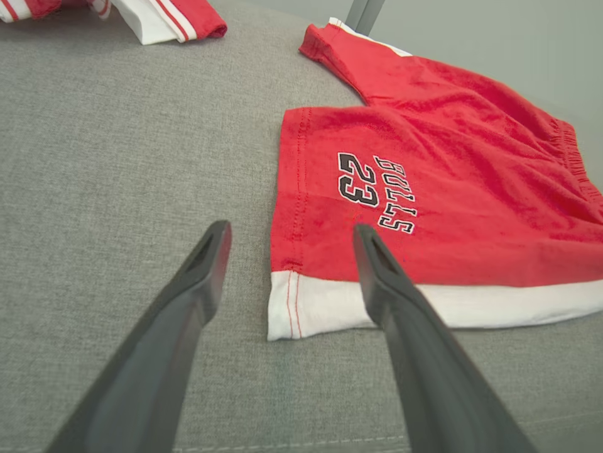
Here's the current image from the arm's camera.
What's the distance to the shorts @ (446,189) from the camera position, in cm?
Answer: 21.7 cm
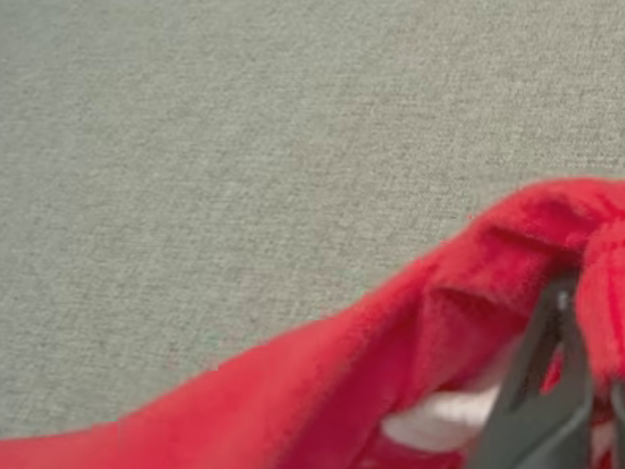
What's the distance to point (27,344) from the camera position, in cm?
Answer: 25.1 cm
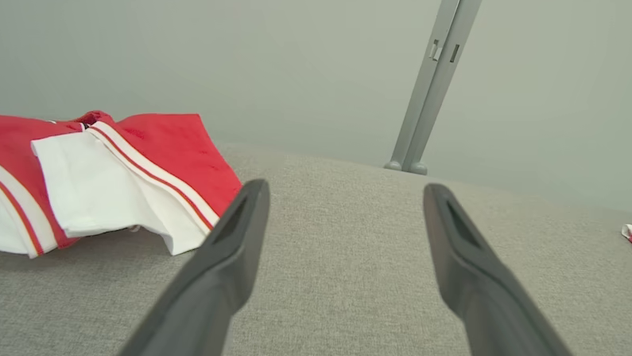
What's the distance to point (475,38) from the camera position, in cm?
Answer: 72.9 cm
